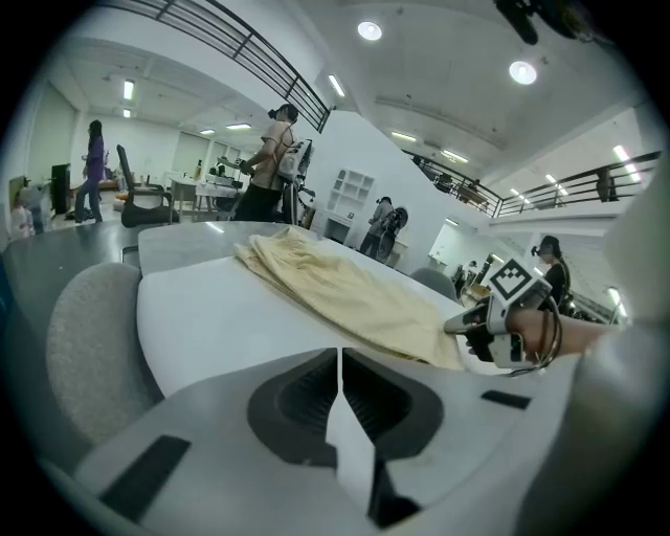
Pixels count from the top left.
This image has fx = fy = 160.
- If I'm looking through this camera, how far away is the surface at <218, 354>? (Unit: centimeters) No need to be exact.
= 11
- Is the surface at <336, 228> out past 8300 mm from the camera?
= no
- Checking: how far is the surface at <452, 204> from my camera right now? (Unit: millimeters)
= 4285
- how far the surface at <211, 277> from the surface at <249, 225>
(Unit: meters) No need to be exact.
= 0.35
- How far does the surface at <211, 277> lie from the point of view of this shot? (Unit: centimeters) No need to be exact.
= 20
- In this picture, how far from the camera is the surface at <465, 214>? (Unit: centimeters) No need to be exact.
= 421
